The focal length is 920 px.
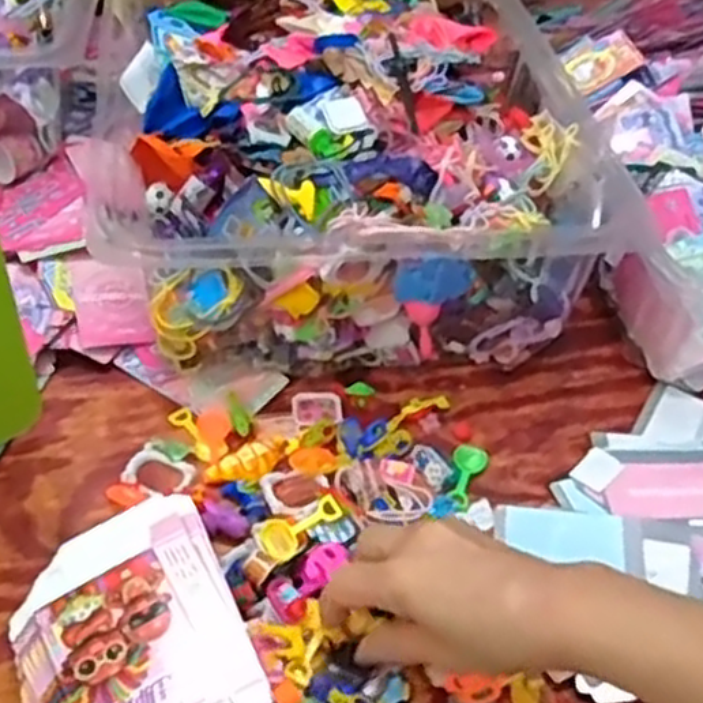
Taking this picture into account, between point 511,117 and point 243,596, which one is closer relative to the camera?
point 243,596

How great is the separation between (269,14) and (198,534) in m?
0.46

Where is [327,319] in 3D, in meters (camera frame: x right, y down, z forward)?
(-0.016, -0.021, 0.604)

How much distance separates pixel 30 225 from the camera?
0.69 m

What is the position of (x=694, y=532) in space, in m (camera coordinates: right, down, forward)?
(0.204, 0.107, 0.562)

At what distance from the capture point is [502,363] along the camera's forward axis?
0.67m

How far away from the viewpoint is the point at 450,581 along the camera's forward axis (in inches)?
17.47

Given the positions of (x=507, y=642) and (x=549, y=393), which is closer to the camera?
(x=507, y=642)

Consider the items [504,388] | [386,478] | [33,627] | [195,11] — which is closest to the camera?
[33,627]

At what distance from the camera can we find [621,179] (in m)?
0.59

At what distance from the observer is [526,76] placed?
0.74 metres

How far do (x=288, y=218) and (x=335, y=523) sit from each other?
0.628ft

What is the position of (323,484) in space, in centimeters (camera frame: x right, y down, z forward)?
(-1.8, 8.3, 58.7)

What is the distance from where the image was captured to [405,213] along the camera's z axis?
0.58 metres

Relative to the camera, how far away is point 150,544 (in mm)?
489

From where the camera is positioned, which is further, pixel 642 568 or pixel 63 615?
pixel 642 568

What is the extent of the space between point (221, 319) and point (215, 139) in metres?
0.13

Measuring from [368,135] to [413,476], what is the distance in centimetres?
23.0

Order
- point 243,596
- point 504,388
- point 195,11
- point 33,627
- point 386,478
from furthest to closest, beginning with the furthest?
point 195,11 → point 504,388 → point 386,478 → point 243,596 → point 33,627

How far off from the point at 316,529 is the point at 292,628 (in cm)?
6.6

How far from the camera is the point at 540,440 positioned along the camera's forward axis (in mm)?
629

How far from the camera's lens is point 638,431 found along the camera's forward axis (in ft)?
2.09

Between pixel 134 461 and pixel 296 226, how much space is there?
0.18 meters
